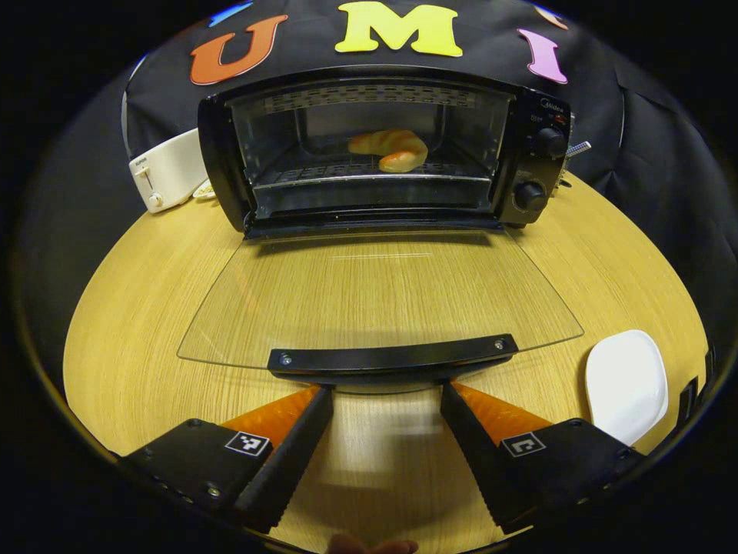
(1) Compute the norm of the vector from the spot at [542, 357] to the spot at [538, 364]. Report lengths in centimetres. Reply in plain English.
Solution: The direct distance between the spot at [542, 357] and the spot at [538, 364] works out to 0.7 cm.
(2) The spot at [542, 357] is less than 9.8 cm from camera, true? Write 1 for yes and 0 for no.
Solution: 0
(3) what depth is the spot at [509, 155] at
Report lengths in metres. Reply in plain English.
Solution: Seen from the camera, the spot at [509, 155] lies at a depth of 0.156 m.
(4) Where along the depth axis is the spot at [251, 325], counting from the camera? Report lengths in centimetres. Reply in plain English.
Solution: The camera sees the spot at [251, 325] at a depth of 17.1 cm.
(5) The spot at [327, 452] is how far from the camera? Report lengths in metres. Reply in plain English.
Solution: The distance from the camera to the spot at [327, 452] is 0.106 m.
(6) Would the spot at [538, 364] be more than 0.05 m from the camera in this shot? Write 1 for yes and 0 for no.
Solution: 1
